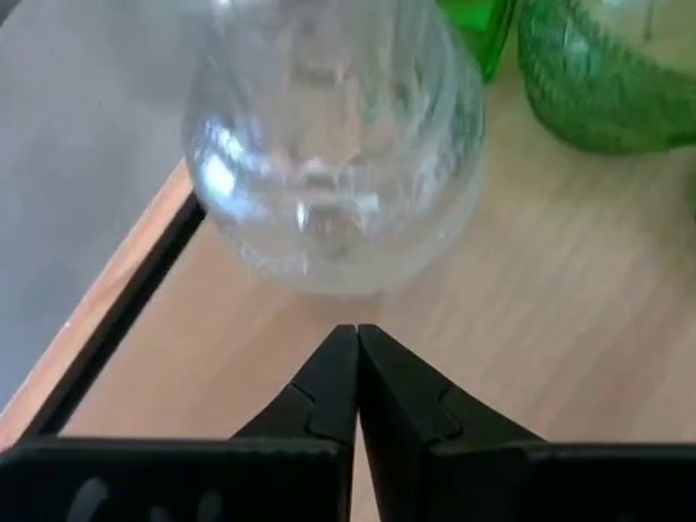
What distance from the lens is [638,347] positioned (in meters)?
0.147

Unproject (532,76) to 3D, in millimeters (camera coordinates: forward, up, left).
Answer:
(147, 56, -56)

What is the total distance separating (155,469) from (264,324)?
0.408 ft

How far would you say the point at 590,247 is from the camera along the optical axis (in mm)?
153

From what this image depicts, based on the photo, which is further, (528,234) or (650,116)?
(528,234)

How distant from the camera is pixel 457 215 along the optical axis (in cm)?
15.4

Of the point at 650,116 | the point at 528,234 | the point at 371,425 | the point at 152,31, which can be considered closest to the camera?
the point at 371,425

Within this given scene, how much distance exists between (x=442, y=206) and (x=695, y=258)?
7.8 centimetres

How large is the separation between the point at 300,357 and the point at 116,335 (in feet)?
0.223

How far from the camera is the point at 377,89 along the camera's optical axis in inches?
5.44

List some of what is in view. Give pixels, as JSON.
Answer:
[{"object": "clear vase", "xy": [337, 145]}]

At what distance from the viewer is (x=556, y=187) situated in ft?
0.514

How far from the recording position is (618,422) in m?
0.144

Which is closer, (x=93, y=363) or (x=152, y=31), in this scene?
(x=93, y=363)

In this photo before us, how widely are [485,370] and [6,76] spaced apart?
1.559 m

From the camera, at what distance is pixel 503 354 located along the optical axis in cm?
15.0

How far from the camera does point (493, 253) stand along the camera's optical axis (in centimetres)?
15.5

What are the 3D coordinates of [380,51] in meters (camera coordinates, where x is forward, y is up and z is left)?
(0.137, 0.061, -0.009)
